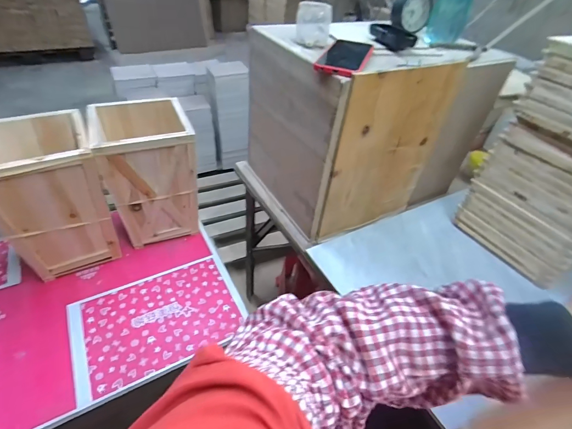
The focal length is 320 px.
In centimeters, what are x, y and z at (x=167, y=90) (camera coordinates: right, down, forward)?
(-62.6, -65.2, 169.4)

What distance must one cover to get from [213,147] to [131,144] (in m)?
1.097

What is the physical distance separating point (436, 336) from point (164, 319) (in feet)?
2.549

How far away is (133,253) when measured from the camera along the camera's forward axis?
1.011 m

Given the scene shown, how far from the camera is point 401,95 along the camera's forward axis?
576 mm

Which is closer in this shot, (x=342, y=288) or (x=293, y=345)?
(x=293, y=345)

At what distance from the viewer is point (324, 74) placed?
528 mm

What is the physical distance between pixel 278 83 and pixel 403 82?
0.248 metres

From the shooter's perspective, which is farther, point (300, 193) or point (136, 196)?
point (136, 196)

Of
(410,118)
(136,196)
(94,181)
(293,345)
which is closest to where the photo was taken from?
(293,345)

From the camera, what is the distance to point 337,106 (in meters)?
0.532

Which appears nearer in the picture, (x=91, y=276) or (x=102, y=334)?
(x=102, y=334)

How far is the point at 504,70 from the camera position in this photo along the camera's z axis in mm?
698

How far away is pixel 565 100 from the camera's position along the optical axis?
549 mm

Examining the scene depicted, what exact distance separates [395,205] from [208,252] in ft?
1.953

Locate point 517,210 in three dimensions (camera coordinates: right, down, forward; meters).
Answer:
(0.495, -0.009, 0.686)

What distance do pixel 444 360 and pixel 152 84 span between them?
1.808 metres

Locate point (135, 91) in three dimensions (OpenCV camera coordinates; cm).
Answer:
(-76.5, -62.6, 163.4)

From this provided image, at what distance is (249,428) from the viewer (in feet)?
0.504

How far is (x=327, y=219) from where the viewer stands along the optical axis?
703 mm

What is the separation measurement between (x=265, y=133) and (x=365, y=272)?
1.295 ft

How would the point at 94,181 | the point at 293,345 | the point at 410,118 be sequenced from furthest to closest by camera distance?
the point at 94,181 > the point at 410,118 > the point at 293,345

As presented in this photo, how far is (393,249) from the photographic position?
745mm
